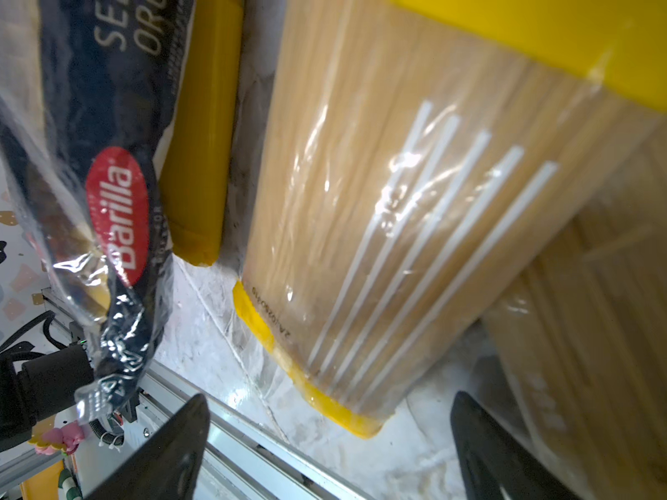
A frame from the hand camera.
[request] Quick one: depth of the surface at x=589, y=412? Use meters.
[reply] 0.064
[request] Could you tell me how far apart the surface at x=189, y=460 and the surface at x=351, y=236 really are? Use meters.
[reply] 0.076
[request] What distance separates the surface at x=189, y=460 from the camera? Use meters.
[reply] 0.081
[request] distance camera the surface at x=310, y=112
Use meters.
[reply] 0.070
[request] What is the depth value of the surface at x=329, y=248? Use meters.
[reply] 0.080
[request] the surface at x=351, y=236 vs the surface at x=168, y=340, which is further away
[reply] surface at x=168, y=340
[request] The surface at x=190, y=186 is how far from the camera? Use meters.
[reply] 0.149
